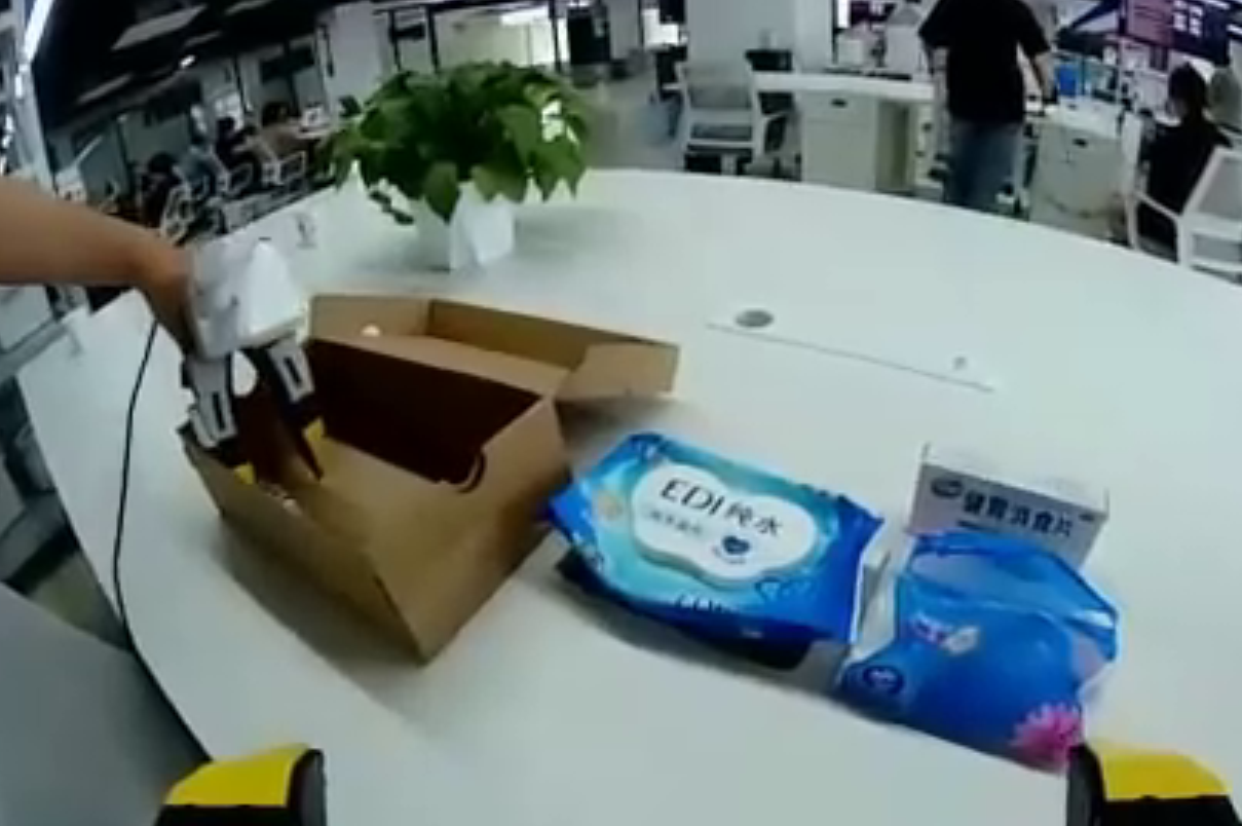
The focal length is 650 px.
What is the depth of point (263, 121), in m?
4.617
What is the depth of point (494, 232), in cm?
83.9
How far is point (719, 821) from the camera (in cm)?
26.3
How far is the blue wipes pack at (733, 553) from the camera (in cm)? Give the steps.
Physical size ≈ 17.2 cm
Edges: (563, 496), (855, 594)
Apparent size = sqrt((855 - 563)^2 + (594 - 496)^2) = 308 px
Distance = focal length * physical size / apparent size = 650 * 17.2 / 308 = 36.3 cm
